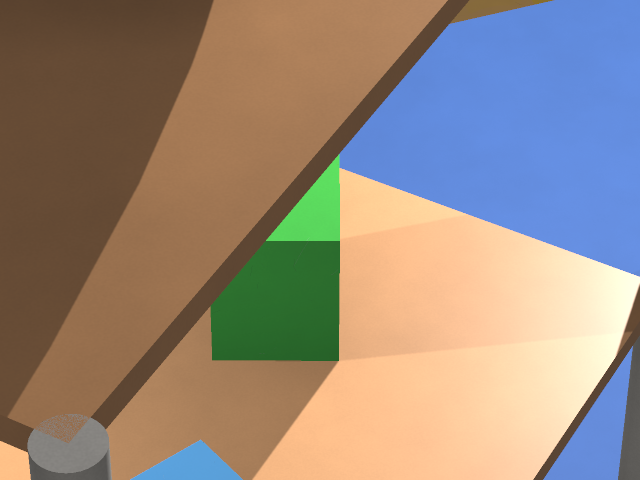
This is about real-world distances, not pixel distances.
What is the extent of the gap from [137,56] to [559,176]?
0.862 meters

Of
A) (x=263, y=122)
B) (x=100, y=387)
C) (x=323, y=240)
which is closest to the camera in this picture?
(x=100, y=387)

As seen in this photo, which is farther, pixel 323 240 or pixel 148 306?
pixel 323 240

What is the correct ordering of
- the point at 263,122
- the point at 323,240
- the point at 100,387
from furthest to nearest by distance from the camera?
1. the point at 323,240
2. the point at 263,122
3. the point at 100,387

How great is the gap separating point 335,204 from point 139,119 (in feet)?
1.022

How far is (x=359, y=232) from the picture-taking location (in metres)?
1.101

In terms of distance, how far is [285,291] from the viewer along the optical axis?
1021 millimetres

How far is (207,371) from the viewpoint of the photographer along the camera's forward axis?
1042mm

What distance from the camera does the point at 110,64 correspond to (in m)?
0.730

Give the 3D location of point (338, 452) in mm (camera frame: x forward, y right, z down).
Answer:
(1010, 7, 80)

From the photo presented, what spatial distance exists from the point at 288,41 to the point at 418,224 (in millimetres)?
373

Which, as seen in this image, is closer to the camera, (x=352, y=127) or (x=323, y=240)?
(x=352, y=127)

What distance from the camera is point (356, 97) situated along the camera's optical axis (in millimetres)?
720

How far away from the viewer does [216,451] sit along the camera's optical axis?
39.78 inches

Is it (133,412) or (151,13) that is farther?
(133,412)

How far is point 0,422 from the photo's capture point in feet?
2.082

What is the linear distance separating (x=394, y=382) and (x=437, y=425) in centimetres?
2.8

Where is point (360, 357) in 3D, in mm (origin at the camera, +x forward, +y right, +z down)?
(1047, 16, 46)

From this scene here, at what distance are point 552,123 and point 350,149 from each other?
0.403 ft

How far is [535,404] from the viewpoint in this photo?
1.029 meters

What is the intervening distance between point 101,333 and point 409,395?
0.391 meters

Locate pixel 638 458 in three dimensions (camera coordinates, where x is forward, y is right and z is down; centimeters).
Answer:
(113.3, 13.4, 9.2)

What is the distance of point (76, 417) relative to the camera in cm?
63.2
